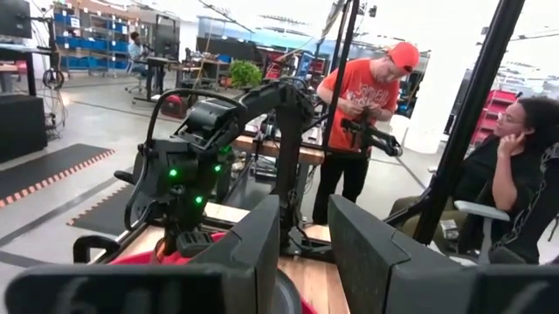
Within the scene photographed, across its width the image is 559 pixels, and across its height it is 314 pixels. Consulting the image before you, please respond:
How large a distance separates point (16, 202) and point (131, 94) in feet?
14.471

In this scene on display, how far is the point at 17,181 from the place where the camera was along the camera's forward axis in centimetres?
255.3

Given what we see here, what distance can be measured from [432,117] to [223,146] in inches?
201.68

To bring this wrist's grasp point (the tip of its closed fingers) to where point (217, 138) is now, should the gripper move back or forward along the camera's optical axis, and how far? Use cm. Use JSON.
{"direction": "forward", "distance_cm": 30.9}

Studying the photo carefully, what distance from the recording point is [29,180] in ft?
8.534

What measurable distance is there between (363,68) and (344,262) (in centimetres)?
178.0

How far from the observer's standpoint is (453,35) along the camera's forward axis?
4.371 m

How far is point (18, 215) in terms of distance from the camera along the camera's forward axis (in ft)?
6.966

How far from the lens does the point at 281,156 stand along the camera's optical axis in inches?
26.84

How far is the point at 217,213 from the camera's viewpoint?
2.955 ft

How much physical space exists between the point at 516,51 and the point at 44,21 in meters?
6.992

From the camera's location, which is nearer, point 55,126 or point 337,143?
point 337,143

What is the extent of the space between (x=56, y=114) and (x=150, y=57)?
2.068 m

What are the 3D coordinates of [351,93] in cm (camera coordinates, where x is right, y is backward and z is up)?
(43.3, -174.5, 40.6)

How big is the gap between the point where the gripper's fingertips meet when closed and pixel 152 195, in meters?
0.344

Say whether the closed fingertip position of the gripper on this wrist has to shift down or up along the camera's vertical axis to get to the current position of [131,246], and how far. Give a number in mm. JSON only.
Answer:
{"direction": "down", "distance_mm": 199}

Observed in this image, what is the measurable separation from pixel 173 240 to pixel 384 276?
0.453 m

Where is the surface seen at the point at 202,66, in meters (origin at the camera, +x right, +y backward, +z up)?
(-1.520, -5.421, 1.785)

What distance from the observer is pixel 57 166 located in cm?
297.1

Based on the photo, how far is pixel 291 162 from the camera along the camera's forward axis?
0.680 meters

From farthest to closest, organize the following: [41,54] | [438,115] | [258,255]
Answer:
[438,115]
[41,54]
[258,255]

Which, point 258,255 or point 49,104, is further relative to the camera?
point 49,104

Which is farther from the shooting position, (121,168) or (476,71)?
(121,168)

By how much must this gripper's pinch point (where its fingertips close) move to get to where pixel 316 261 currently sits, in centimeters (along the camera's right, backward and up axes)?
(8.7, -66.8, -26.1)

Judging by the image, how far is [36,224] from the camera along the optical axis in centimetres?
205.0

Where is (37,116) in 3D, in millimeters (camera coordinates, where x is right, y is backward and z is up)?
(-2744, -3154, 486)

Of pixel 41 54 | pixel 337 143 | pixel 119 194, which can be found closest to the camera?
pixel 337 143
